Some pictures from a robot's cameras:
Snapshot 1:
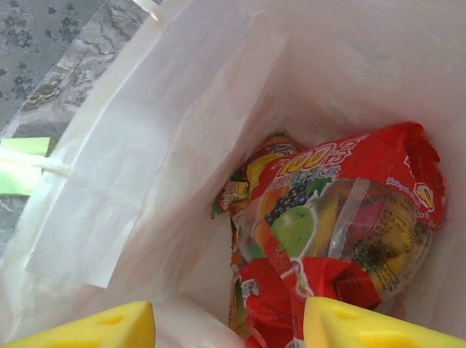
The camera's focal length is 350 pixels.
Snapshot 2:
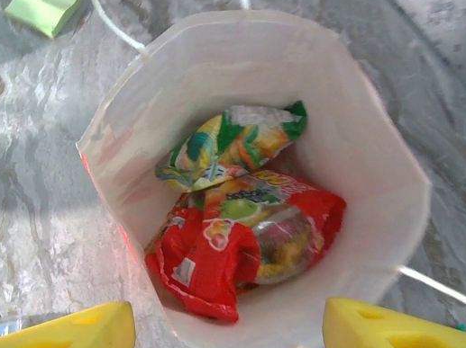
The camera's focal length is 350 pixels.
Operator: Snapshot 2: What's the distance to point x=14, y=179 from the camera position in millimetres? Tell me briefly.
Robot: Somewhere near 436 millimeters.
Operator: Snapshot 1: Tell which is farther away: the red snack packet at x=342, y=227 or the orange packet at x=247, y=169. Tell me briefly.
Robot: Probably the orange packet.
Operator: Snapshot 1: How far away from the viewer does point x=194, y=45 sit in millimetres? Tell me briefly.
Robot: About 172 millimeters.
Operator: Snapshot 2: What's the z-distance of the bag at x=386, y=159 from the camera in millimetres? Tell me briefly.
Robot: Depth: 233 millimeters.
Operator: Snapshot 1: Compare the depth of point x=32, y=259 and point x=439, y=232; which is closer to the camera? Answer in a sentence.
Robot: Point x=32, y=259 is closest.
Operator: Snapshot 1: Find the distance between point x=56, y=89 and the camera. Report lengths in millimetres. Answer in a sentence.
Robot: It's 482 millimeters away.
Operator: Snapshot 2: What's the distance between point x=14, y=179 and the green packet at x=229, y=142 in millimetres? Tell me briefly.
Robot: Just about 294 millimeters.
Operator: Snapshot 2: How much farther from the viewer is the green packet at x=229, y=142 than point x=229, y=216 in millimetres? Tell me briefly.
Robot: 49 millimeters.
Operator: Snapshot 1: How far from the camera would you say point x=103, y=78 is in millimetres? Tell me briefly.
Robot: Estimated at 154 millimeters.
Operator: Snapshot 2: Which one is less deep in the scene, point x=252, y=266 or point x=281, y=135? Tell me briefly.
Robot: Closer: point x=252, y=266
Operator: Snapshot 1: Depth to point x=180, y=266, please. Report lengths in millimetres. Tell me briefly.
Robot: Roughly 362 millimeters.
